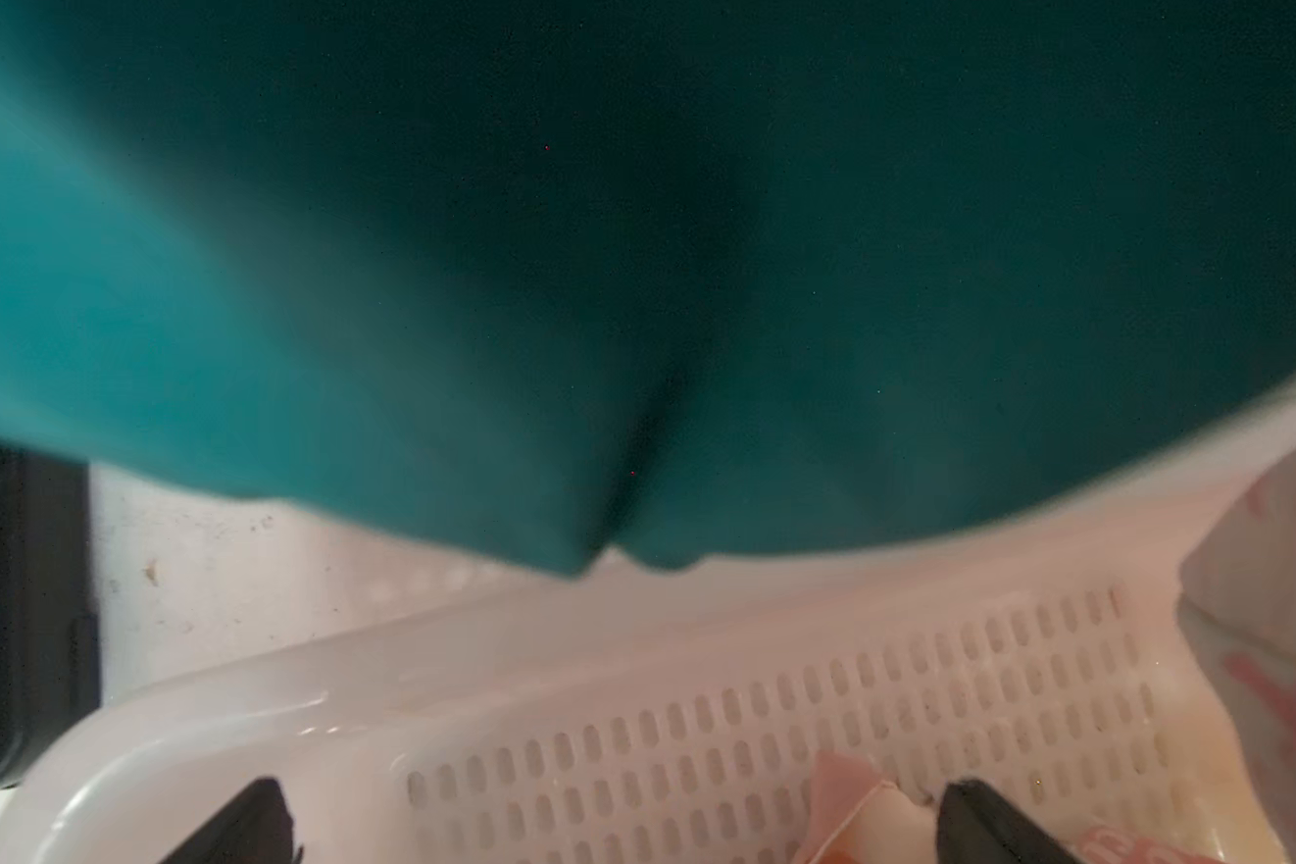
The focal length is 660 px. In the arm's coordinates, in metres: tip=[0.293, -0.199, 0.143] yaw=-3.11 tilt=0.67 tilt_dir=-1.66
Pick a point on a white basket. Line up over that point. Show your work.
White basket: at (540, 760)
Where the gripper would land: (573, 690)
Offset right in the picture ≈ -0.011 m
Offset up in the picture ≈ -0.020 m
Picture right, in the arm's axes = (cos(yaw), sin(yaw)) = (cos(-3.11), sin(-3.11)) = (-1.000, -0.032)
Picture up, in the arm's axes = (-sin(yaw), cos(yaw)) = (0.032, -1.000)
Move = offset right · picture right + offset up · picture up = -0.011 · (-1.000, -0.032) + (-0.020) · (0.032, -1.000) = (0.010, 0.020) m
New position = tip + move = (0.293, -0.199) + (0.010, 0.020) = (0.303, -0.179) m
Distance to move = √(0.010² + 0.020²) = 0.022 m
Lined up before the move (within 0.02 m)? 0.022 ≥ 0.02, so no
